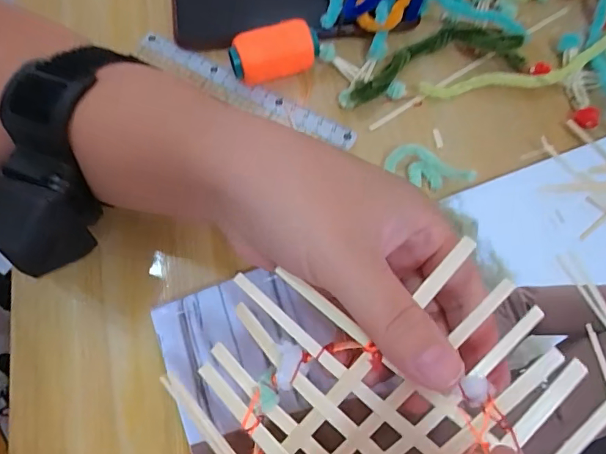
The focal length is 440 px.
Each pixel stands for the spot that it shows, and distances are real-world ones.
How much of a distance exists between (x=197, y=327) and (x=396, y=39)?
9.10 inches

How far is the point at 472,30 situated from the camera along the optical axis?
294 millimetres

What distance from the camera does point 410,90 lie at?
290 millimetres

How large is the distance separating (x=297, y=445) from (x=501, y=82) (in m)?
0.249

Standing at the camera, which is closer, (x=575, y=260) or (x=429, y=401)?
(x=429, y=401)

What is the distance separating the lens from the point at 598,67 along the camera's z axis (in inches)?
11.53

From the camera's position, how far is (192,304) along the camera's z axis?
0.757ft

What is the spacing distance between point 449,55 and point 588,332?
0.628 feet

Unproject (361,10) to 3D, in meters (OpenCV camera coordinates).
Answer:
(0.037, -0.139, 0.286)

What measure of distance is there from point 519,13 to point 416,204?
8.85 inches

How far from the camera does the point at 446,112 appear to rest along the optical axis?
0.939 ft

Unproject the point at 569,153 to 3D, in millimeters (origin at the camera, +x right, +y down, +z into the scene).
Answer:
(162, -45, 270)

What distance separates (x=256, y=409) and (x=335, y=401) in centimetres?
3.2

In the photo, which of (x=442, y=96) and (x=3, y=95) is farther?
(x=442, y=96)

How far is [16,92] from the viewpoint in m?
0.190

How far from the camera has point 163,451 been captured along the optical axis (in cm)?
21.4

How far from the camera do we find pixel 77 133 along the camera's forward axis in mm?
186

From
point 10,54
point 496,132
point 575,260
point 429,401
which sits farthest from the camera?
point 496,132

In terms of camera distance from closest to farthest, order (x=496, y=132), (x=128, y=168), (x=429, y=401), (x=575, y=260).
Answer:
(x=429, y=401) < (x=128, y=168) < (x=575, y=260) < (x=496, y=132)

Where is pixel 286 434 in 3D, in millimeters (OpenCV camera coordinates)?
(-6, 79, 170)

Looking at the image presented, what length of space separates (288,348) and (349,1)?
23.0 centimetres

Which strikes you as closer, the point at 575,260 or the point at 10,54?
the point at 10,54

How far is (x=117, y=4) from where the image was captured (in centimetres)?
37.2
